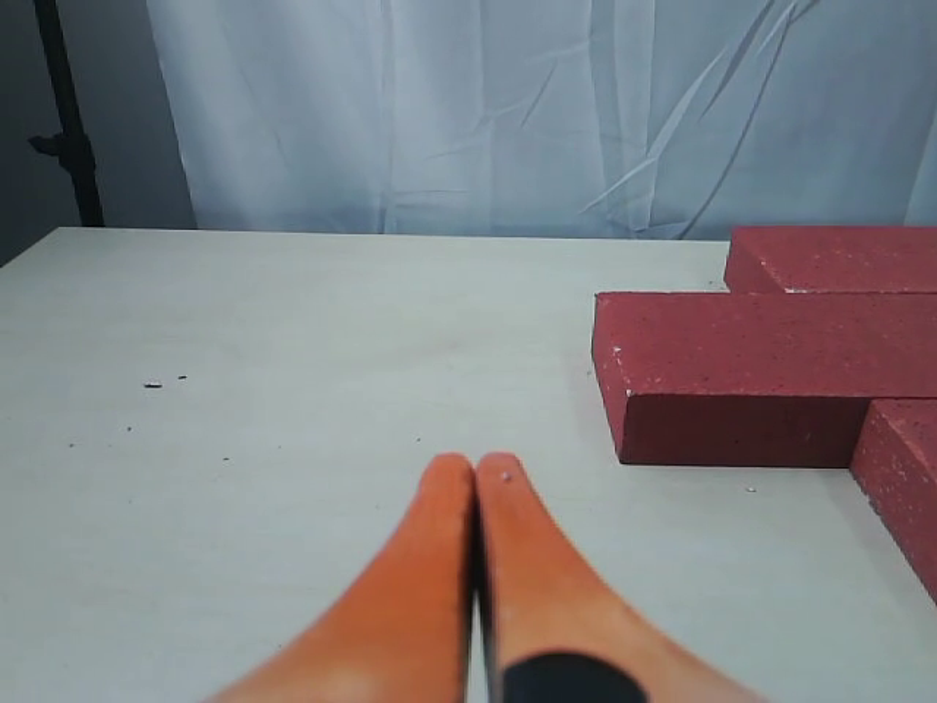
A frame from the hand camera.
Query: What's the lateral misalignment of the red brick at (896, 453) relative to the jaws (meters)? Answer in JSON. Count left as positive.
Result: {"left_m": -0.209}
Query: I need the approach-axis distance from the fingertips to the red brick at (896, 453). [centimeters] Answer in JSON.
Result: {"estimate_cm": 21.0}
